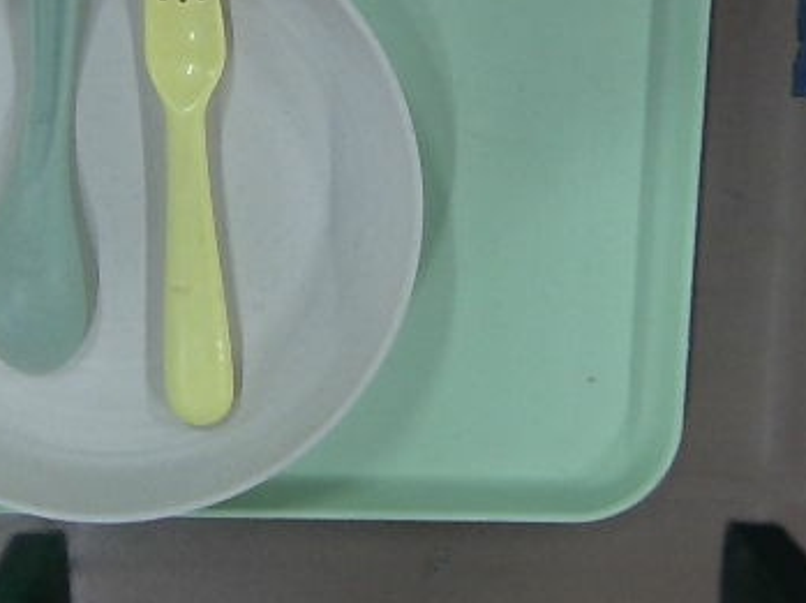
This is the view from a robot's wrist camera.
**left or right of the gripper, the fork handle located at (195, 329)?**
Left, as far as I can tell.

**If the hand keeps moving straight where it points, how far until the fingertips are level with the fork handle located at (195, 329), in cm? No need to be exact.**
14cm.

